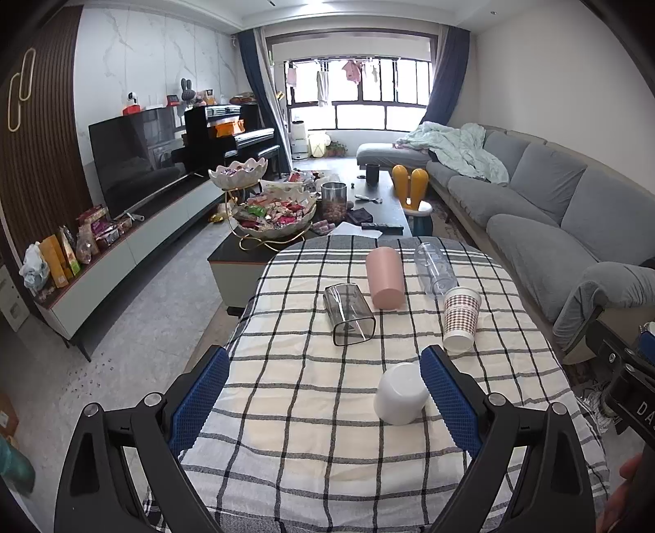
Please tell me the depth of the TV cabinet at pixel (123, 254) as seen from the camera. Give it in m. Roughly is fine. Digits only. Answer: 1.13
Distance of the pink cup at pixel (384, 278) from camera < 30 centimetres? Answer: no
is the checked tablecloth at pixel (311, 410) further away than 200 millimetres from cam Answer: yes
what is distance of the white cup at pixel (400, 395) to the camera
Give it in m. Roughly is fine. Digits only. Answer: 0.25
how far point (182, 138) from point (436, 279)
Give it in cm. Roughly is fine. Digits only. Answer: 251
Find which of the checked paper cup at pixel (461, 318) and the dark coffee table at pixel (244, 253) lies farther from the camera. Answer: dark coffee table
